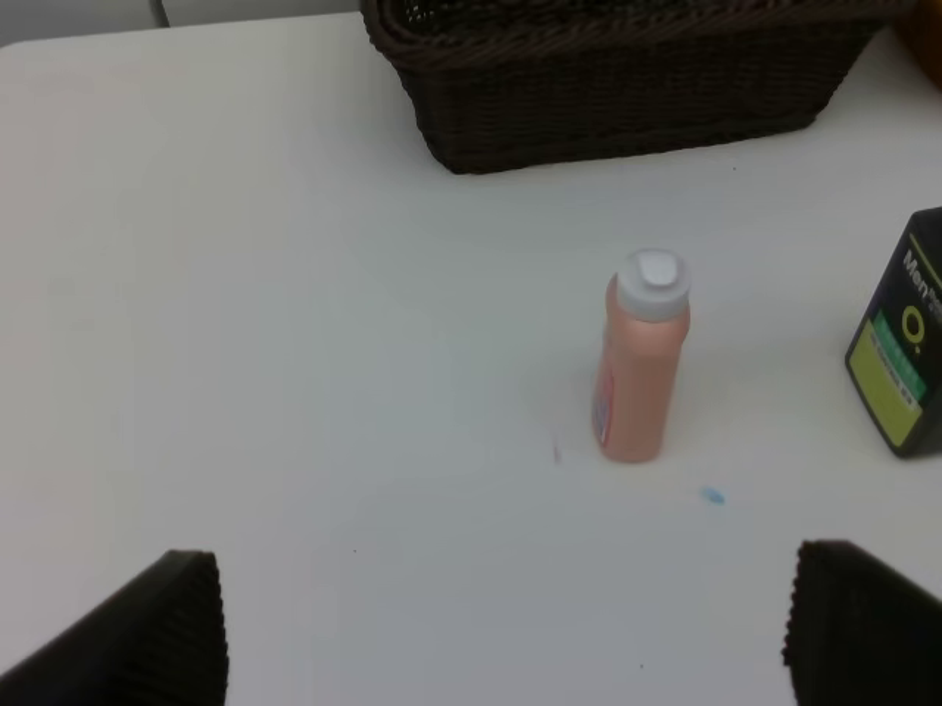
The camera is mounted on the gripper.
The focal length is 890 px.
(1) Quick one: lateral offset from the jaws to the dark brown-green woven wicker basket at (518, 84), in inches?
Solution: About 0.8 inches right.
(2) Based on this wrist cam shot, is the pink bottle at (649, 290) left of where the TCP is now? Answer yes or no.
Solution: No.
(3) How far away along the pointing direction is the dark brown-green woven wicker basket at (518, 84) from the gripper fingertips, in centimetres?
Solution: I'd say 42.2 centimetres.
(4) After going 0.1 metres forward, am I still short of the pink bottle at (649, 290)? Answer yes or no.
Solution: Yes.
